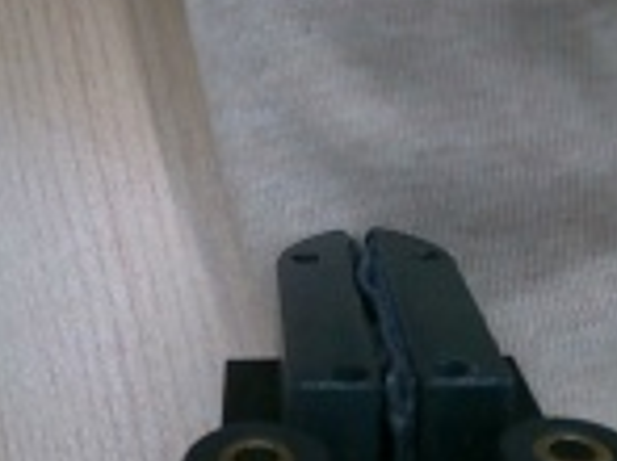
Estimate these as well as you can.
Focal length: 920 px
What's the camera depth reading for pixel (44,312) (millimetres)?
120 millimeters.
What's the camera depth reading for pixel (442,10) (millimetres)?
117 millimeters.
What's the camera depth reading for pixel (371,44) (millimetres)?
119 millimeters.
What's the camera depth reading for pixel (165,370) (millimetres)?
116 millimeters.
